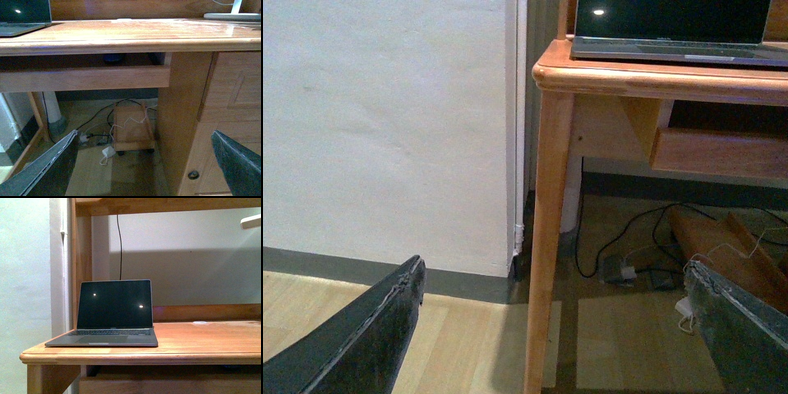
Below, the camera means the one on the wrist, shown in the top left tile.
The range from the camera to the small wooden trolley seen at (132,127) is 123.5 cm.
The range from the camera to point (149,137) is 112.0 cm.
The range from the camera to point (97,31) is 42.1 cm.
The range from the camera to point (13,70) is 33.6 cm.
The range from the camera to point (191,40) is 32.4 cm.
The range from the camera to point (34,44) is 31.3 cm.
